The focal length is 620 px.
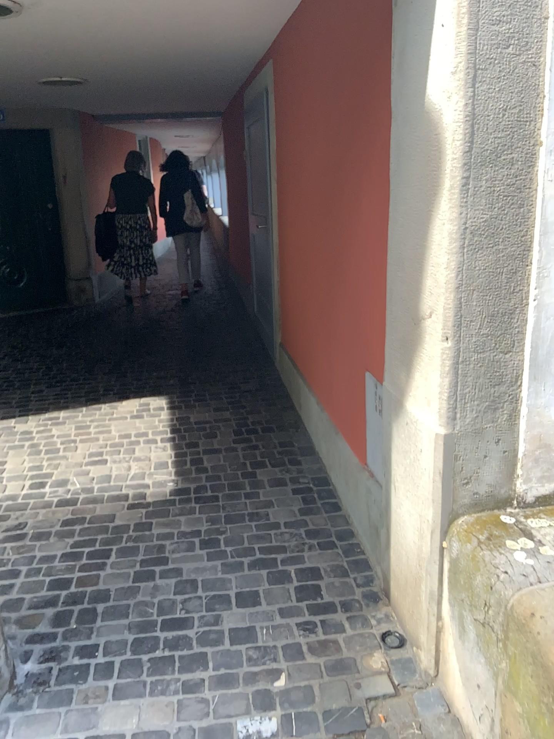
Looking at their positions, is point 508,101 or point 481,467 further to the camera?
point 481,467

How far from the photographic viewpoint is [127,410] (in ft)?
12.9

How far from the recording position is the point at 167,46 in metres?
3.70

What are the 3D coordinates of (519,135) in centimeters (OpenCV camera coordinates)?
(55, -51, 140)

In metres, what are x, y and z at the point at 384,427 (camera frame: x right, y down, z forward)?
(0.38, 0.23, 2.16)

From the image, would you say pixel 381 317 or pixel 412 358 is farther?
pixel 381 317

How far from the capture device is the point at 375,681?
183 cm

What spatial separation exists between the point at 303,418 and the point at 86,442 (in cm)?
124

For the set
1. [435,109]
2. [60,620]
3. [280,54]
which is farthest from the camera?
[280,54]

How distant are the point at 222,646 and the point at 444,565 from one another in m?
0.79

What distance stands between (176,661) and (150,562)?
20.6 inches

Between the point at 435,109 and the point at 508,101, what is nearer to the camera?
the point at 508,101

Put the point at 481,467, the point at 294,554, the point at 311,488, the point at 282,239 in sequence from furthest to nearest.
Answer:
1. the point at 282,239
2. the point at 311,488
3. the point at 294,554
4. the point at 481,467

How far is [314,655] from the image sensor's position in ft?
6.36

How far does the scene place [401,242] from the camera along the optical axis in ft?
5.73

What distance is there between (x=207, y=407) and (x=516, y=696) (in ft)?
9.21

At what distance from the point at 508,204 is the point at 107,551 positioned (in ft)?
6.37

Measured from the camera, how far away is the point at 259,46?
12.5 feet

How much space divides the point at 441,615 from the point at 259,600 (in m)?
0.75

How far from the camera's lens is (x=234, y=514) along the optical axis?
2717mm

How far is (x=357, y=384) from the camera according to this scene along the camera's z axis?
2.37m

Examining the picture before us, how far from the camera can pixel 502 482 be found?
1648 mm

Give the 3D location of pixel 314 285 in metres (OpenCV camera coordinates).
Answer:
(0.20, -0.38, 3.14)
